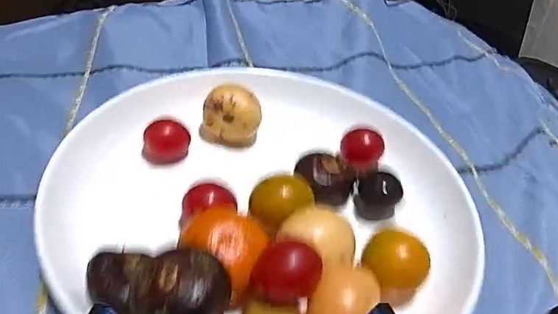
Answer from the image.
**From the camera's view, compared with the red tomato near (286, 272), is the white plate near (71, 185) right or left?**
left

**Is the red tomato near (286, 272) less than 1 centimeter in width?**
no

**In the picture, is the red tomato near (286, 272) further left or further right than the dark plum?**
left

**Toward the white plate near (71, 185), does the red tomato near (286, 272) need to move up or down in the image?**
up

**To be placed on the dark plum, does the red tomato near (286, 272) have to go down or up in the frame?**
up

